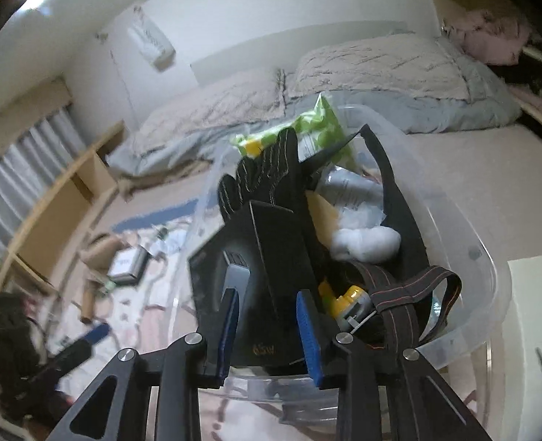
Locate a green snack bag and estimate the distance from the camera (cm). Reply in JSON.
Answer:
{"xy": [314, 129], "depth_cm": 29.6}

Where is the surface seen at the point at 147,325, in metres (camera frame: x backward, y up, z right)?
(-0.390, -0.218, -0.263)

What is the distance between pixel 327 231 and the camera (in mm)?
221

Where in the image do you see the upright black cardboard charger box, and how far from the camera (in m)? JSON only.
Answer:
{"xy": [277, 279], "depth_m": 0.127}

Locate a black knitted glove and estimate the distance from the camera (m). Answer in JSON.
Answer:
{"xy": [266, 177], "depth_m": 0.240}

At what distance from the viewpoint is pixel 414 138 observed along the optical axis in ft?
1.839

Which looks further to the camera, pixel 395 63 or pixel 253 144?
pixel 395 63

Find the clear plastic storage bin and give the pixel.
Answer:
[483,287]

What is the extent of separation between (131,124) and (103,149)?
0.831ft

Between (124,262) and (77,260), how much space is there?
47.1 centimetres

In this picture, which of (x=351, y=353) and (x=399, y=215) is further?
(x=399, y=215)

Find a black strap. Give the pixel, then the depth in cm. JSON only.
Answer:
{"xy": [409, 291], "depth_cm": 13.0}

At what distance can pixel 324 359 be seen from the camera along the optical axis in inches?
2.65

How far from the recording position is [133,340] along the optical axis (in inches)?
14.71

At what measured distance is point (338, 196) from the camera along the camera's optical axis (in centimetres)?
26.6

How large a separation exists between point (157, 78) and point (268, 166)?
1.195m

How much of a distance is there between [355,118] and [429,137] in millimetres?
444

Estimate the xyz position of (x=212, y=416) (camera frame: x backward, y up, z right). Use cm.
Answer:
(-23.0, -28.3, -8.6)

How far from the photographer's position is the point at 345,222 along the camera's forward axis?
0.214 m

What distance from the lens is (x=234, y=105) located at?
28.39 inches

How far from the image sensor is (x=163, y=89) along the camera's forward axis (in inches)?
39.95
